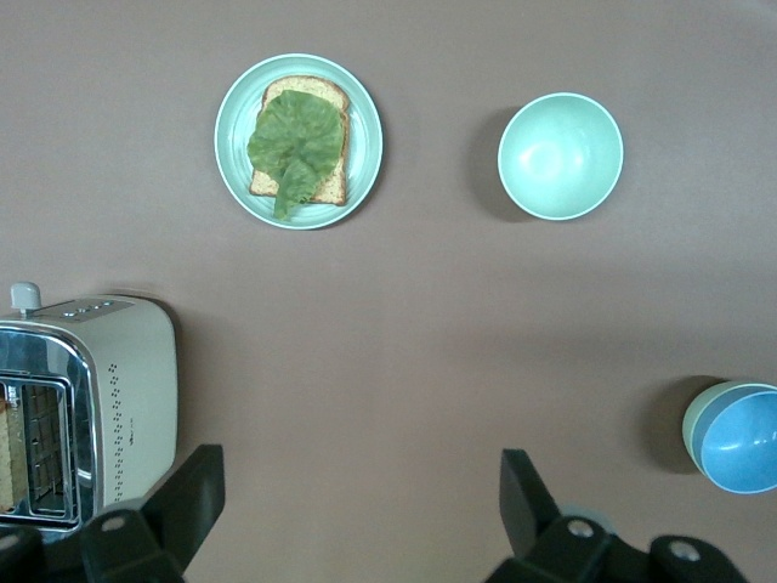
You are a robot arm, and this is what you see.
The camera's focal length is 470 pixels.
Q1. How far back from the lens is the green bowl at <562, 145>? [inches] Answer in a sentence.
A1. The depth of the green bowl at <562, 145> is 21.6 inches.

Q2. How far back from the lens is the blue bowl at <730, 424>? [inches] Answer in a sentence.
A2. The depth of the blue bowl at <730, 424> is 23.2 inches.

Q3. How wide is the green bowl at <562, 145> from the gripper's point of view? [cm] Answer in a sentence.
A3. The real-world width of the green bowl at <562, 145> is close to 13.3 centimeters.

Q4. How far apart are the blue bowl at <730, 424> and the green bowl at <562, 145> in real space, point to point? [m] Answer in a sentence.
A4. Going straight from the blue bowl at <730, 424> to the green bowl at <562, 145> covers 0.410 meters.

